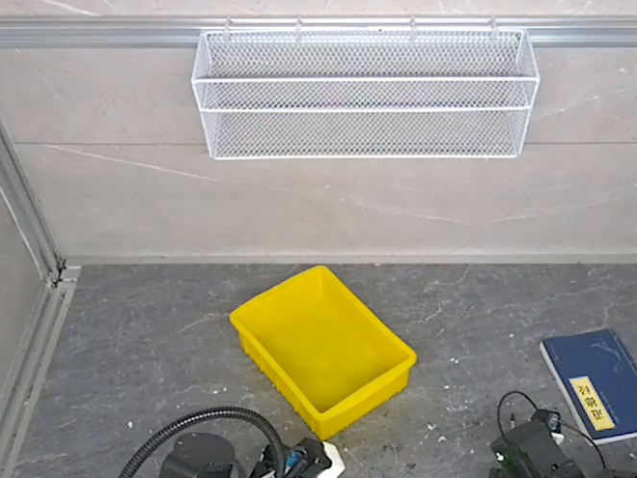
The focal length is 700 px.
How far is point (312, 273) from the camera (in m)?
1.129
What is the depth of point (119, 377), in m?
1.086
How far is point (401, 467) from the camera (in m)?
0.982
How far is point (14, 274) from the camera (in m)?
1.186
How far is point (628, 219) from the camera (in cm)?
121.1
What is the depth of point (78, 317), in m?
1.165
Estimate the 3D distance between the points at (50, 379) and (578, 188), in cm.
89.7
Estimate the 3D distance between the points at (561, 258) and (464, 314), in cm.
23.9
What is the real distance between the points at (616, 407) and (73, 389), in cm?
81.2
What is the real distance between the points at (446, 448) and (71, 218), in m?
0.740
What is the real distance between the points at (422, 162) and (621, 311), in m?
0.411
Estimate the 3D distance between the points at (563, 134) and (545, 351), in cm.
33.3
